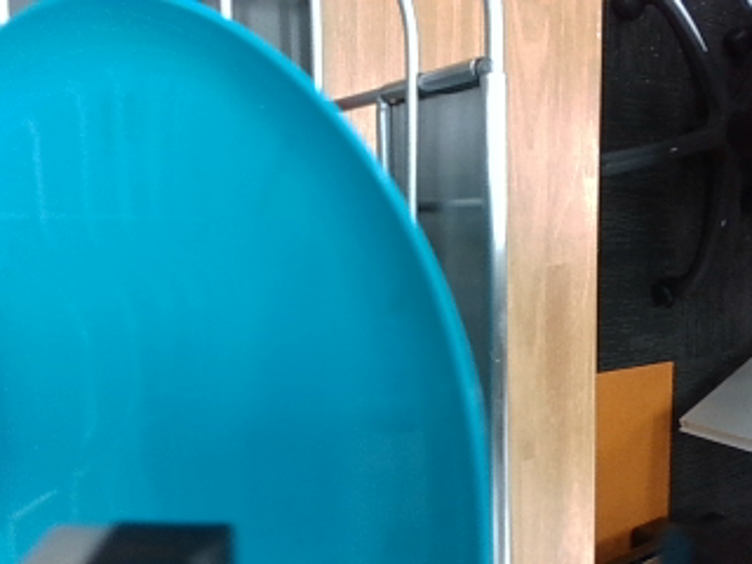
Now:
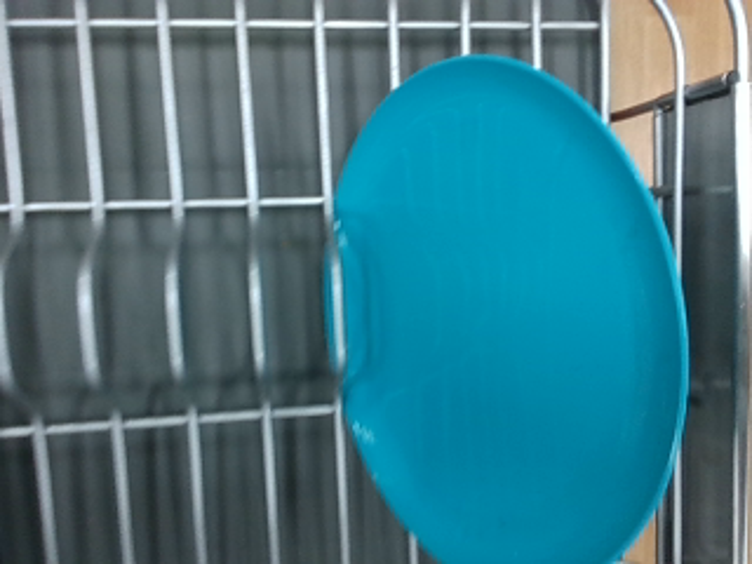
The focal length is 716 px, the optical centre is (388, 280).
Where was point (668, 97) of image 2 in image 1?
[395, 88]
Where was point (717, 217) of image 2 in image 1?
[462, 240]
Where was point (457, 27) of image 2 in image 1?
out of view
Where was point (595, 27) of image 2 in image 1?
out of view
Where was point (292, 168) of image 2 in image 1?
out of view
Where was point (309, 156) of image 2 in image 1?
out of view
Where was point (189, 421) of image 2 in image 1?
out of view
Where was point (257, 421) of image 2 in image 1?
out of view
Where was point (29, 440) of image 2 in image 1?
out of view
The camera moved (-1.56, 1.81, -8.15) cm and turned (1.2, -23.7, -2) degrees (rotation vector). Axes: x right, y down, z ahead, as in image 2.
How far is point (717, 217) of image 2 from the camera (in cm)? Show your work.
Same point in image 1: (462, 240)
Lens distortion: small
Corrected for the turn = (462, 240) rotated by (-1.2, 23.7, 2) degrees = (796, 259)
Disparity in x = 796 - 717 = 79 px
Pixels from centre = 796 - 388 = 408 px
Depth = (focal length * move right - pixels from centre * move ahead) / disparity = (716 * (-1.56) - 408 * (-8.15)) / 79 = (-1116.96 - (-3325.2)) / 79 = 2208.24 / 79 = 28.0 cm
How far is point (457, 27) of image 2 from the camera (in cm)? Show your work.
Same point in image 1: out of view, so can't triangulate
Depth by eye ≈ 30.8 cm
